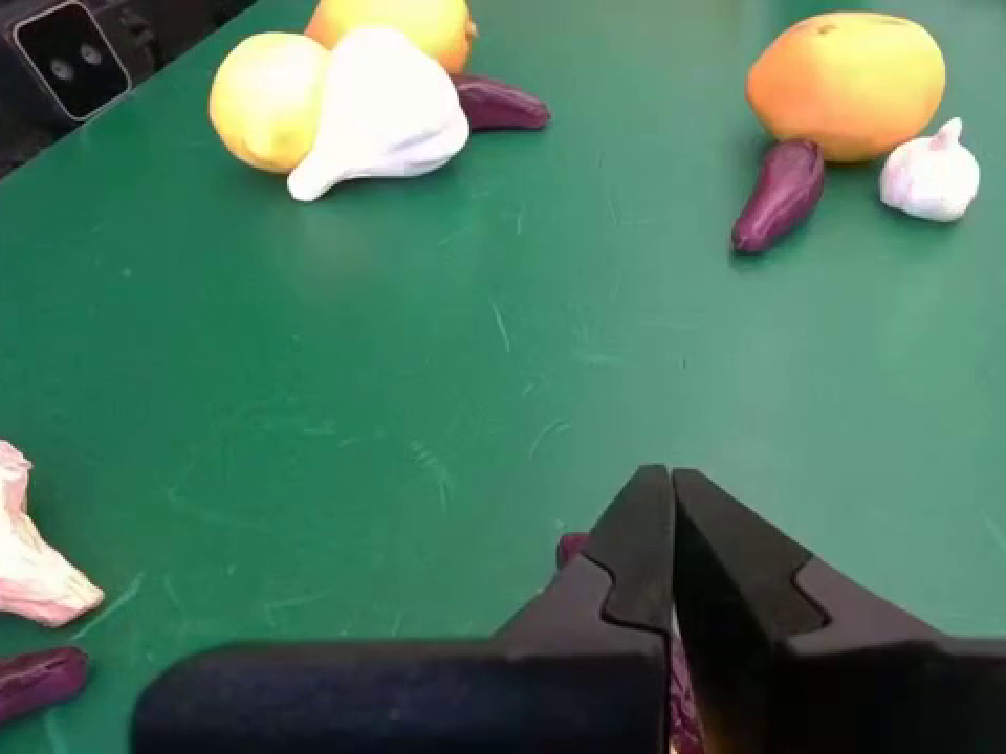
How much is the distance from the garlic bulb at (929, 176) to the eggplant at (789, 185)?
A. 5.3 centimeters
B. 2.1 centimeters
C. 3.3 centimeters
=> A
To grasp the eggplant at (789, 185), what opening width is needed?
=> 2.2 centimeters
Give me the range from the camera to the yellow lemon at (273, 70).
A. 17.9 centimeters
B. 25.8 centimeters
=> B
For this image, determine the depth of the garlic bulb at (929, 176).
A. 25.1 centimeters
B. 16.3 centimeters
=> A
